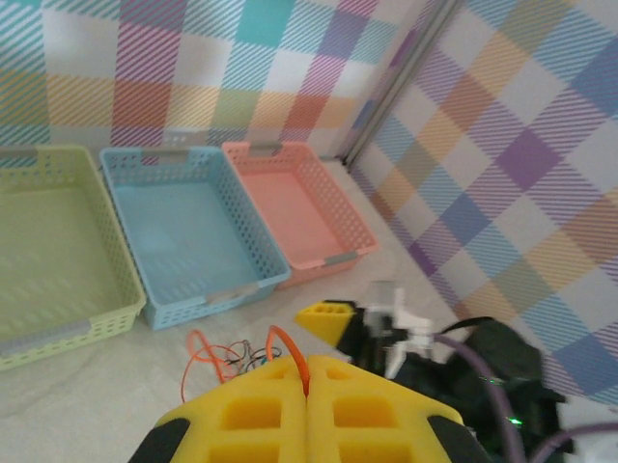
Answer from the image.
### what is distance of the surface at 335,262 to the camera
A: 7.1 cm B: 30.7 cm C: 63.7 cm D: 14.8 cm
C: 63.7 cm

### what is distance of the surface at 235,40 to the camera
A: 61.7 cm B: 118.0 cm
A: 61.7 cm

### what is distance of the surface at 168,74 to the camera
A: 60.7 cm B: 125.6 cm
A: 60.7 cm

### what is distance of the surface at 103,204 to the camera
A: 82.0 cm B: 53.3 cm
B: 53.3 cm

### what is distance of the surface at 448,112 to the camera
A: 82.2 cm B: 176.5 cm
A: 82.2 cm

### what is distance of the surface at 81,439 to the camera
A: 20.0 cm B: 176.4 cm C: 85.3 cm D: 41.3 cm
D: 41.3 cm

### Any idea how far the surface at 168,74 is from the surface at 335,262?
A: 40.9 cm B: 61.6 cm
A: 40.9 cm

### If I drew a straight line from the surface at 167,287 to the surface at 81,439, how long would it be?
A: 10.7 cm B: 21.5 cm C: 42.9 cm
B: 21.5 cm

